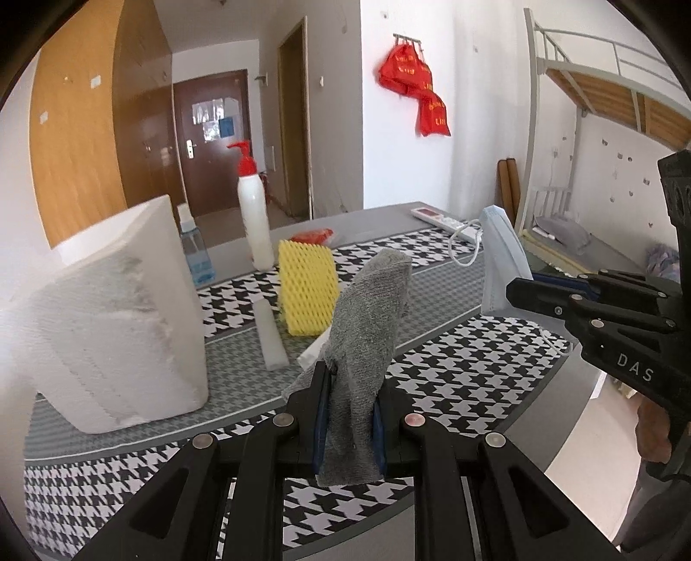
Question: Depth to the spot at <213, 192>, please. In cm, please. Reply in plain English.
Answer: About 317 centimetres.

Question: Work out how far the spot at <139, 316> is from the camera's viewpoint. In cm, please. Reply in plain English.
Answer: Roughly 14 centimetres from the viewpoint.

Question: Range to the spot at <511, 323> in cm? Reply in plain English.
Answer: 29 centimetres, roughly.

Question: what is distance between the spot at <371, 170> and the spot at <480, 288>
In cm, please. Reply in plain English.
Answer: Around 124 centimetres, point to point.

Question: How far is the spot at <511, 323> located from the spot at <213, 192> in cm? Reply in plain English.
Answer: Approximately 387 centimetres.

Question: Between the spot at <309, 130> and the spot at <139, 316>, what's the distance in cm? Reply in plain English.
Answer: Estimated: 211 centimetres.

Question: Depth to the spot at <309, 130>, please. In cm, please. Reply in plain English.
Answer: It's 176 centimetres away.

